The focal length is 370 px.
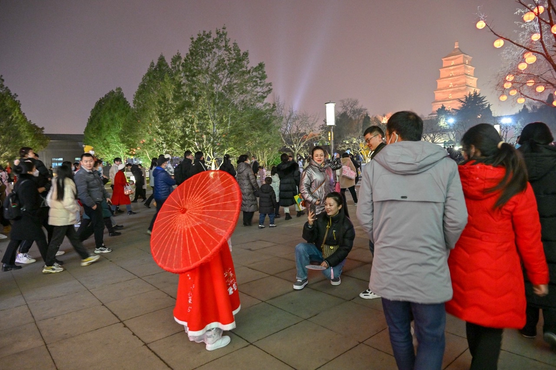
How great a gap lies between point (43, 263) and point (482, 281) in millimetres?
6844

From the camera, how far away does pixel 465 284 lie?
2219 millimetres

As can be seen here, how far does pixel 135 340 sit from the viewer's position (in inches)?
135

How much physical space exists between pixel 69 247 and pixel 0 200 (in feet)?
12.8

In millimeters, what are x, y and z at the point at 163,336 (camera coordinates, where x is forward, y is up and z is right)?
(3492, -1442, -1091)

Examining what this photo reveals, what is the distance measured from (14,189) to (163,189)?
275 centimetres

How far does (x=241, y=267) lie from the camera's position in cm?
568

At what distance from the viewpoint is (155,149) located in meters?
32.4

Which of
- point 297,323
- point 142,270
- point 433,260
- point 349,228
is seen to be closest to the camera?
point 433,260

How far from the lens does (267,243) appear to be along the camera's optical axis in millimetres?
7227

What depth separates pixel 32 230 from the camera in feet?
18.9

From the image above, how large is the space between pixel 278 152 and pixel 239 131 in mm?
12174

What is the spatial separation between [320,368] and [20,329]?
3.17 metres

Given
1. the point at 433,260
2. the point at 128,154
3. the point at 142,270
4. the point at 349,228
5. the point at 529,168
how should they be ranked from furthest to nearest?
the point at 128,154 → the point at 142,270 → the point at 349,228 → the point at 529,168 → the point at 433,260

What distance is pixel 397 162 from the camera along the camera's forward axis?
2111 millimetres

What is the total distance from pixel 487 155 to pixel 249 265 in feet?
13.8

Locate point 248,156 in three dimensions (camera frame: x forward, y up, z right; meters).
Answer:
(9.50, 0.74, -0.77)

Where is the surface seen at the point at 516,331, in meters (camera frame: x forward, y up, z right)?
(3.29, -1.31, 2.13)

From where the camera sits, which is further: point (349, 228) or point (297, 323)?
point (349, 228)

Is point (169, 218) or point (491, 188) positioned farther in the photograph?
point (169, 218)

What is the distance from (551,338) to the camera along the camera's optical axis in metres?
2.85

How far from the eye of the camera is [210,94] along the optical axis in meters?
25.1

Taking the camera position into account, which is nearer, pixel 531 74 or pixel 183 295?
pixel 183 295
